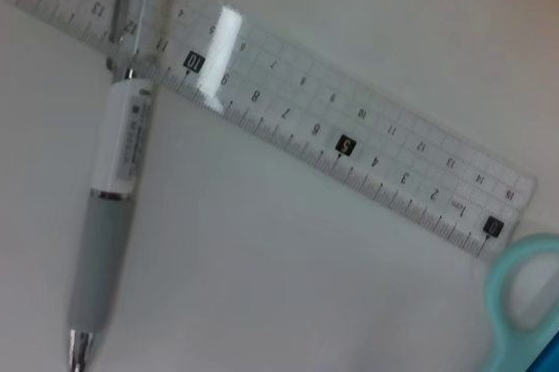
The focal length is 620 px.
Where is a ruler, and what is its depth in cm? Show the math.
Pixel: (262, 82)
Edges: (247, 130), (294, 44)
Size in pixels = √((294 - 247)² + (130 - 44)²) = 98 px
Actual size ≈ 3.0 cm
Depth = focal length · actual size / size in pixels = 620 · 3.0 / 98 = 19.0 cm
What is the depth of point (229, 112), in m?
0.186
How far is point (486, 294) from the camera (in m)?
0.184
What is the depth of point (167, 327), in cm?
18.5
